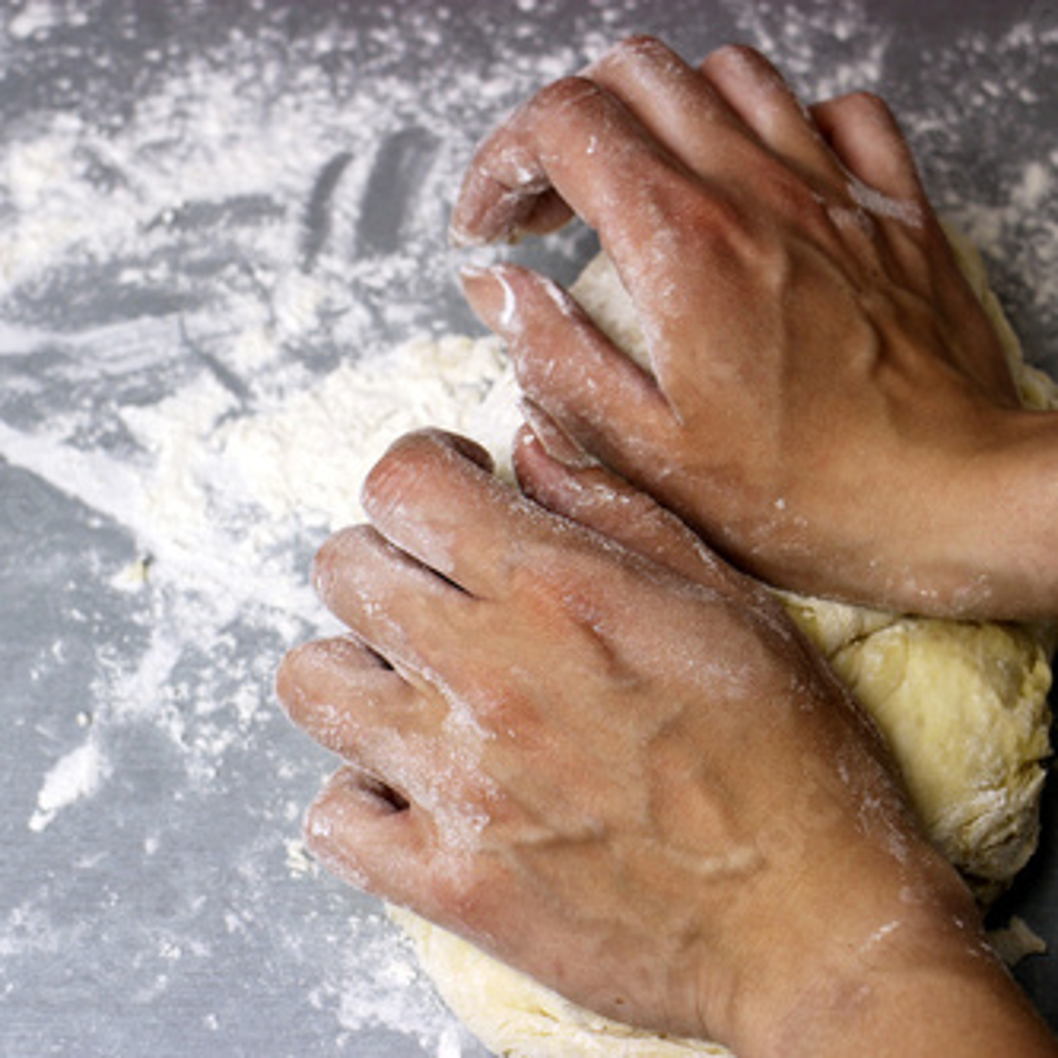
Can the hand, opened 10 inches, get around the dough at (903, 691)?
yes
